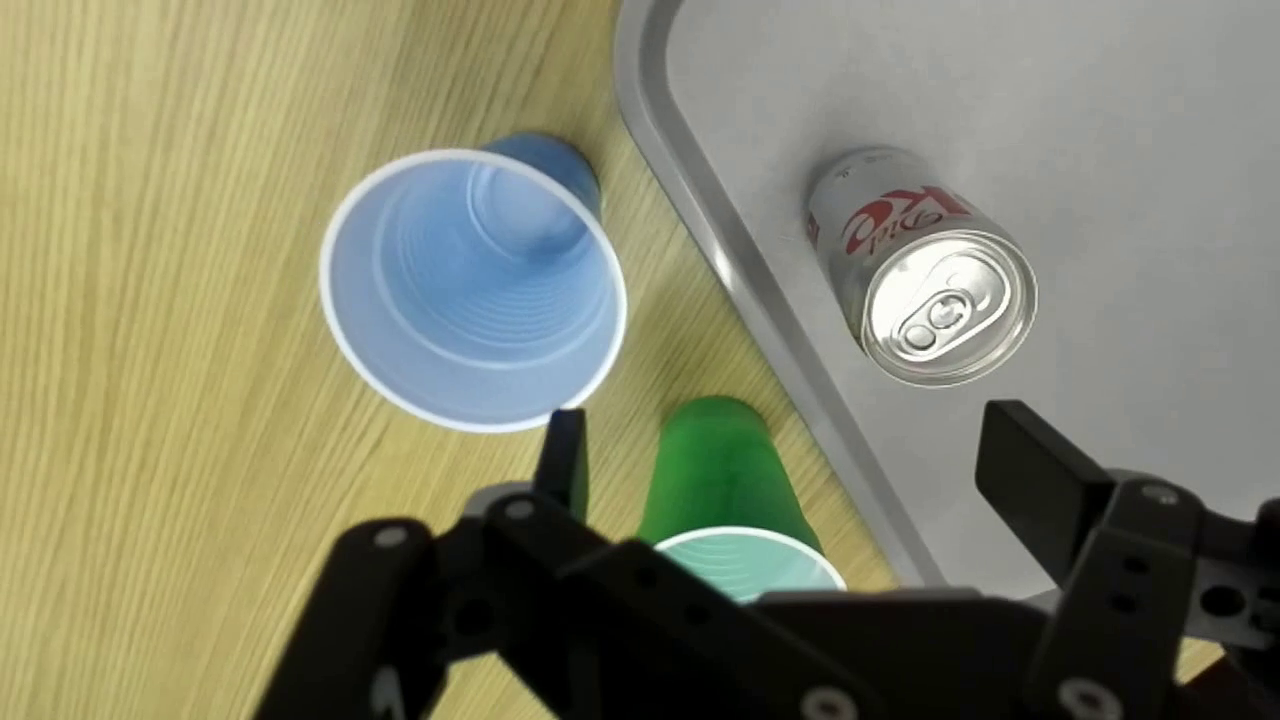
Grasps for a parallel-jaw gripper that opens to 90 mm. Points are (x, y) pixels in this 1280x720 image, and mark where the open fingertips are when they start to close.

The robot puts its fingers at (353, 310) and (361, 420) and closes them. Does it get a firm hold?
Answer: No

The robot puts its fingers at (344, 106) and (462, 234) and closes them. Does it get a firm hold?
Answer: Yes

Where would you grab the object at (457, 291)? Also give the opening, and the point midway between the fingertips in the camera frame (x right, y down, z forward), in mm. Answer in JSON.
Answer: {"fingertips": [[515, 101], [519, 184]], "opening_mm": 25, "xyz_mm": [-40, -68, 228]}

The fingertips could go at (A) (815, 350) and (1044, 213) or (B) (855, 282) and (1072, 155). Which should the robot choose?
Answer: A

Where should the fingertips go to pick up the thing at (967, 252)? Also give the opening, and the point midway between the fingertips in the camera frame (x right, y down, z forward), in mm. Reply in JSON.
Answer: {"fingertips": [[825, 339], [1020, 204]], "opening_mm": 76, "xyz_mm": [94, -30, 252]}

